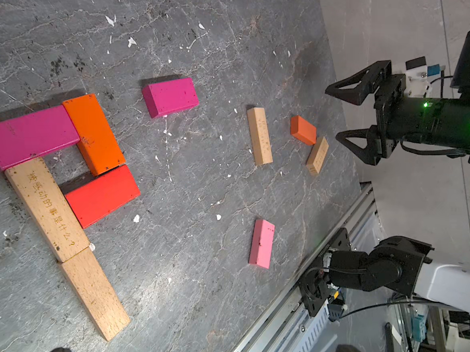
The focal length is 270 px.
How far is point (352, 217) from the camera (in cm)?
61.1
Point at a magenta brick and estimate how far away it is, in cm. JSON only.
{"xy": [18, 139], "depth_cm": 19.4}
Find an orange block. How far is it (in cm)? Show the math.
Pixel: (98, 146)
Edges: (80, 139), (109, 125)
Size in the image = √((109 − 80)² + (139 − 125)²) = 32 px
Real size ≈ 2.7 cm
Distance = focal length × real size ÷ size in the image = 270 × 2.7 ÷ 32 = 22.8 cm
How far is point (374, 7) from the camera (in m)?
0.561
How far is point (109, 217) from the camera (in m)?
0.250
